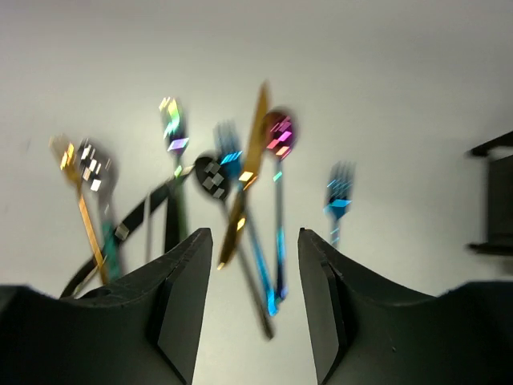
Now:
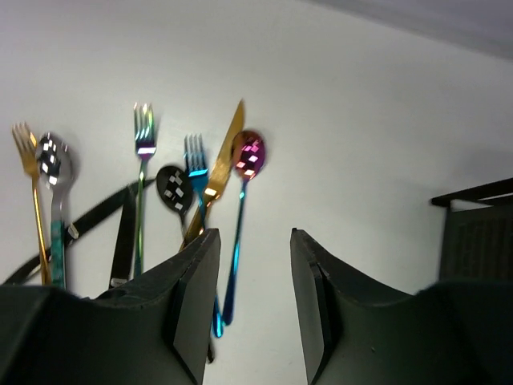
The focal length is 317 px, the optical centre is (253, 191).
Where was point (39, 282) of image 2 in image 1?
[97, 282]
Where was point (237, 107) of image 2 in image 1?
[260, 90]
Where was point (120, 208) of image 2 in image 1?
[164, 203]
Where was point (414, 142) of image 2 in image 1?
[443, 98]
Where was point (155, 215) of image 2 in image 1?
[196, 206]
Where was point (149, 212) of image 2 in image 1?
[190, 203]
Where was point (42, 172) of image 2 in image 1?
[83, 180]
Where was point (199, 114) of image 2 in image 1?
[224, 102]
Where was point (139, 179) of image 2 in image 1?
[177, 173]
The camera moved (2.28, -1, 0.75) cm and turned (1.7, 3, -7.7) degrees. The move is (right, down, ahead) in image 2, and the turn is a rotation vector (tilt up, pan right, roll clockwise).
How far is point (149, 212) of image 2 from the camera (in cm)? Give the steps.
In image 1: (190, 203)
Lens distortion: small
Corrected for the turn = (190, 203) rotated by (-1.7, -3, 7.7) degrees = (171, 203)
Parallax in x = 171 - 149 = 22 px
Pixels from centre = 171 - 253 = -82 px
Depth = (focal length * move right - pixels from centre * move ahead) / parallax = (317 * 2.28 - (-82) * 0.75) / 22 = (722.76 - (-61.5)) / 22 = 784.26 / 22 = 35.6 cm
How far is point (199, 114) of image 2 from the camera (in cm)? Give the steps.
In image 1: (224, 102)
Lens distortion: small
Corrected for the turn = (224, 102) rotated by (-1.7, -3, 7.7) degrees = (219, 107)
Parallax in x = 219 - 199 = 20 px
Pixels from centre = 219 - 253 = -34 px
Depth = (focal length * move right - pixels from centre * move ahead) / parallax = (317 * 2.28 - (-34) * 0.75) / 20 = (722.76 - (-25.5)) / 20 = 748.26 / 20 = 37.4 cm
